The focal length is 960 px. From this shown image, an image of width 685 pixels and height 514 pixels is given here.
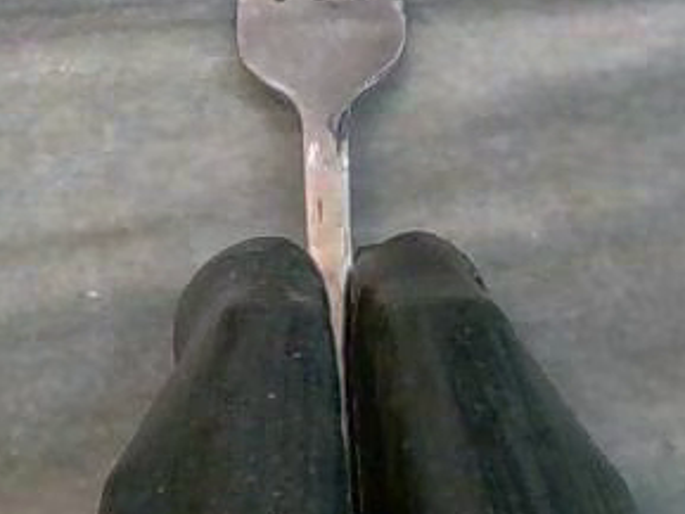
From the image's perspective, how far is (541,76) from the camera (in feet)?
0.434

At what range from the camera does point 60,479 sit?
10.2 centimetres

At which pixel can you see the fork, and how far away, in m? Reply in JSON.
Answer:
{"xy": [318, 15], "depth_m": 0.138}

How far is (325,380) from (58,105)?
7.5 centimetres

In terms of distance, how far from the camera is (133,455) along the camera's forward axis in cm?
7.1

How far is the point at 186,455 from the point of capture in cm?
6.6

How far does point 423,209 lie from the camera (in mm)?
121

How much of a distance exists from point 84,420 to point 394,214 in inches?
1.79

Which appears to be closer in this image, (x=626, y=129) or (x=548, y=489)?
(x=548, y=489)

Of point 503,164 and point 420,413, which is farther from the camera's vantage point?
point 503,164

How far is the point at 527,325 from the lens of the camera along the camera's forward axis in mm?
112

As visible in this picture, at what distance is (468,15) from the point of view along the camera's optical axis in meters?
0.138

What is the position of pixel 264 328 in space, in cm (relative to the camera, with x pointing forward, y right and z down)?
(7.7, -0.6, 0.6)

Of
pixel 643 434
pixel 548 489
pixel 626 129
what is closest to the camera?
pixel 548 489

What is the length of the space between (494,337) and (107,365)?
0.168 feet

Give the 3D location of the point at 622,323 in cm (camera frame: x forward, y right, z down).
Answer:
(11.3, 3.2, 0.8)

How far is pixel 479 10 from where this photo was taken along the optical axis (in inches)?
5.47
